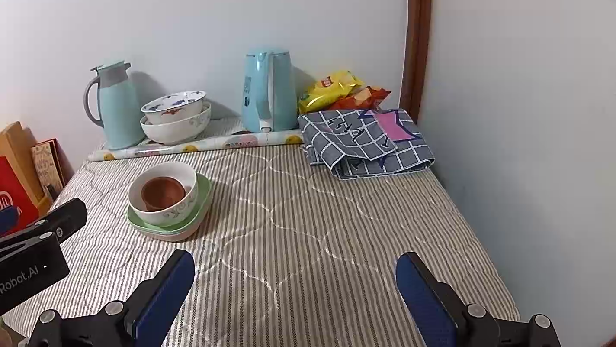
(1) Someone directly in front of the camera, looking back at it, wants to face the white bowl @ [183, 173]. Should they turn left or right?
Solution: right
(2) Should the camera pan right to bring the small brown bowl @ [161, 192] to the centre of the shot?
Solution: no
